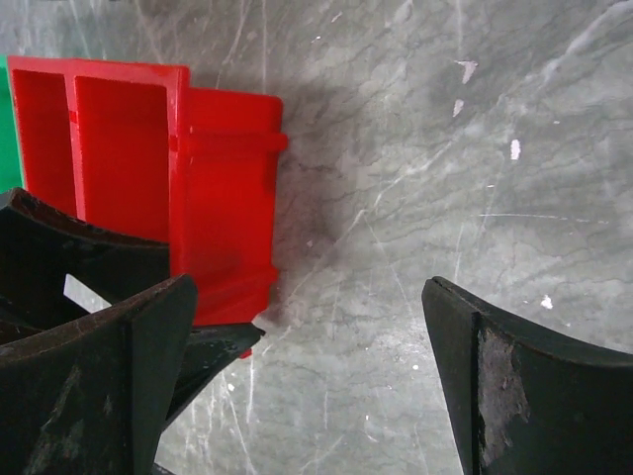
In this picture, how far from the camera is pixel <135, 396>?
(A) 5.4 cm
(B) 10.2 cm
(B) 10.2 cm

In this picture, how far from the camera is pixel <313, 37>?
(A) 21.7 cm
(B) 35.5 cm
(A) 21.7 cm

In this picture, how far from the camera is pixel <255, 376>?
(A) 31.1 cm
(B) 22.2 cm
(A) 31.1 cm

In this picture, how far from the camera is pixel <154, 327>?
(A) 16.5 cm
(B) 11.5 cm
(B) 11.5 cm

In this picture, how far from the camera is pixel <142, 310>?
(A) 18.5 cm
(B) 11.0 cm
(B) 11.0 cm

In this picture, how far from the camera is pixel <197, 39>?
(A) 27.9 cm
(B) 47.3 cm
(A) 27.9 cm

